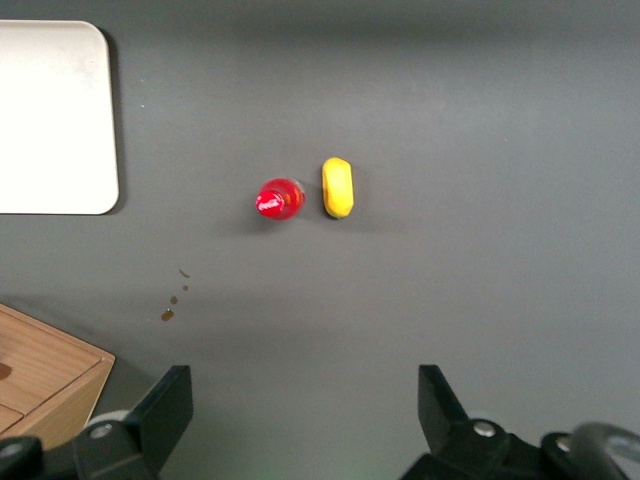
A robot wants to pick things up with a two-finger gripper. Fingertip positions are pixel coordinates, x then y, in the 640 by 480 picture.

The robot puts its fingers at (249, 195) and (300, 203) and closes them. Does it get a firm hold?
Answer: Yes

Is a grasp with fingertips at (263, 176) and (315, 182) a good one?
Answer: No

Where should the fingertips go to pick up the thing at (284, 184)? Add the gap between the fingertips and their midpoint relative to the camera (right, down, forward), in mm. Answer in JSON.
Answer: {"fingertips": [[271, 178], [290, 224]], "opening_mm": 54, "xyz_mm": [-48, -43, 422]}

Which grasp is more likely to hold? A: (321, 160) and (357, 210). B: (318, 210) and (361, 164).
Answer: A

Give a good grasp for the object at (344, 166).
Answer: [[337, 155], [342, 218]]

